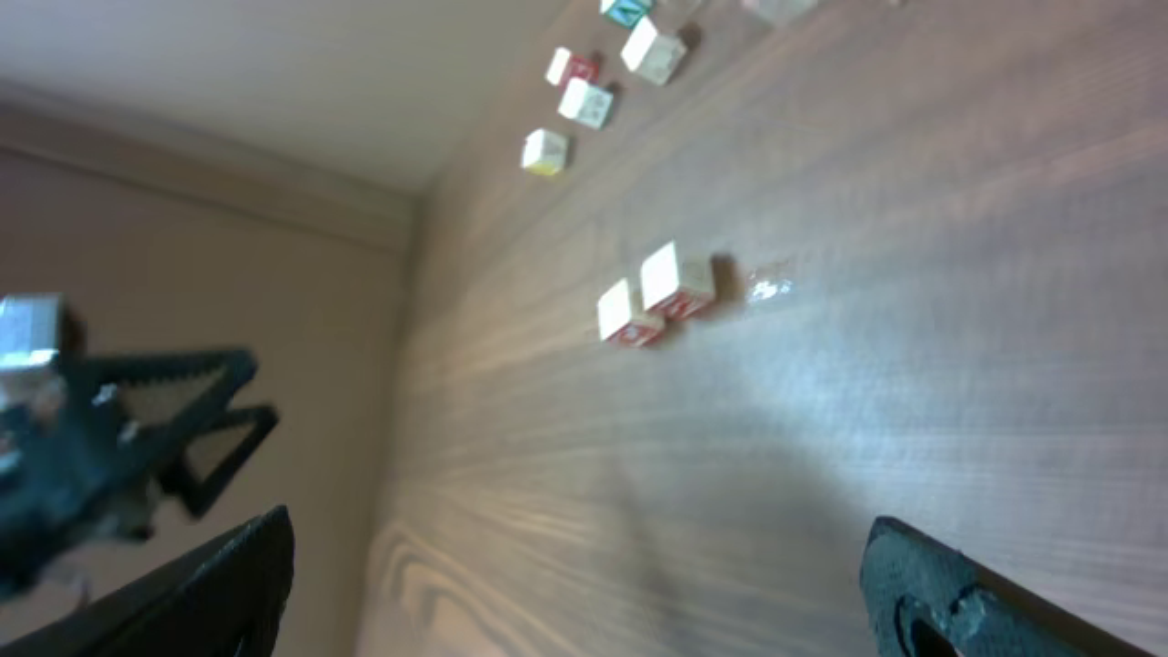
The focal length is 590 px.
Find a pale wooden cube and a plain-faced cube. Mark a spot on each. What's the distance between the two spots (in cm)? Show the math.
Pale wooden cube: at (544, 146), depth ≈ 54.4 cm
Plain-faced cube: at (586, 103), depth ≈ 49.0 cm
Gap in the image plane ≈ 4.3 cm
Depth gap = 54.4 - 49.0 = 5.4 cm
Straight-line distance = sqrt(gap in the image plane^2 + depth gap^2) = sqrt(4.3^2 + 5.4^2) = 6.9 cm
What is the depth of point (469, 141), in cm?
84.7
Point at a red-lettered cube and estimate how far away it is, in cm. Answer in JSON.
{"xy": [570, 66], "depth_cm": 52.5}
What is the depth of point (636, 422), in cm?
38.8
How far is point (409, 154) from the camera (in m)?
0.93
